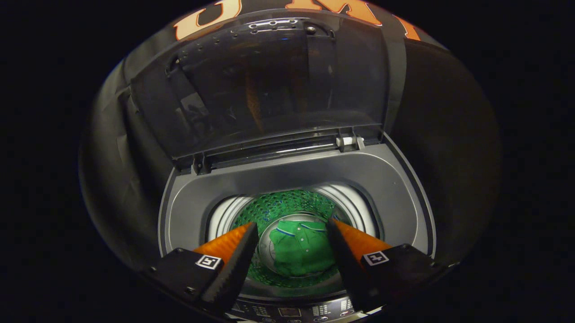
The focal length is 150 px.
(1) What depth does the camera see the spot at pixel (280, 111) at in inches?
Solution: Measured from the camera, the spot at pixel (280, 111) is 8.8 inches away.
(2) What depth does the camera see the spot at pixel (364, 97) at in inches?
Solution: Measured from the camera, the spot at pixel (364, 97) is 7.9 inches away.
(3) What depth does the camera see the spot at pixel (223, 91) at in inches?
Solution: Measured from the camera, the spot at pixel (223, 91) is 7.3 inches away.
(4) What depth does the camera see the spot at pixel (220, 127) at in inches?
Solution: Measured from the camera, the spot at pixel (220, 127) is 9.3 inches away.
